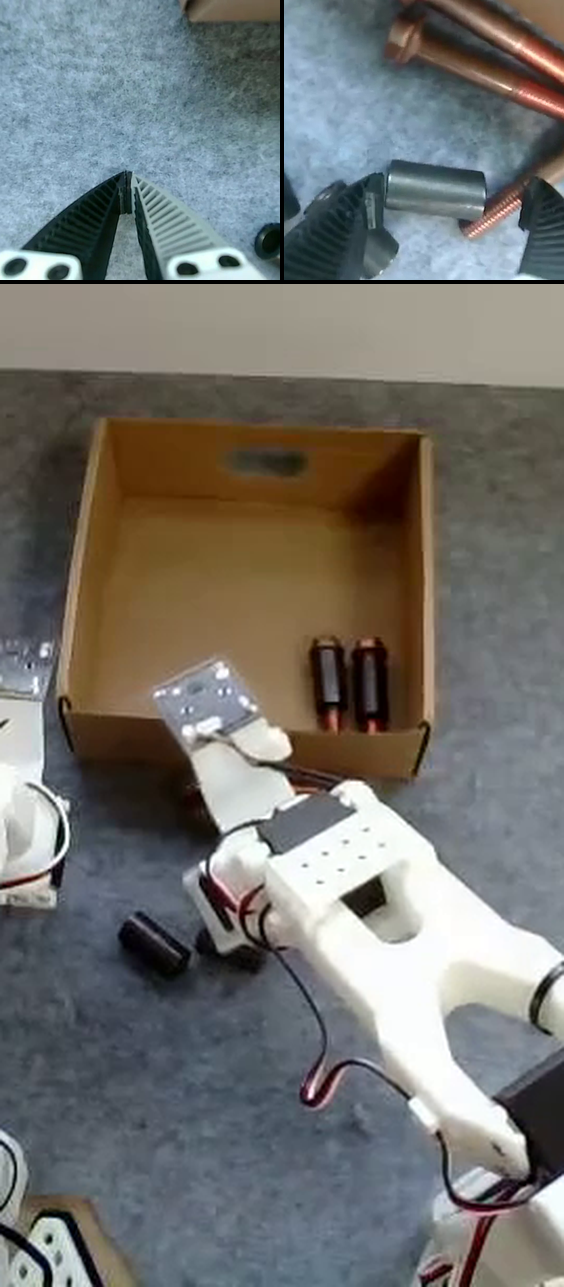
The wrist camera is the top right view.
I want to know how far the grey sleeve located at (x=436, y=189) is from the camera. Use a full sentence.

The grey sleeve located at (x=436, y=189) sits 11.0 cm from the camera.

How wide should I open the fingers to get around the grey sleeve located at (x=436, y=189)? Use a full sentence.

In reality, the grey sleeve located at (x=436, y=189) is 1.6 cm wide.

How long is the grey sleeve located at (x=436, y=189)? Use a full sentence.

The maximum extent of the grey sleeve located at (x=436, y=189) is roughly 3.3 cm.

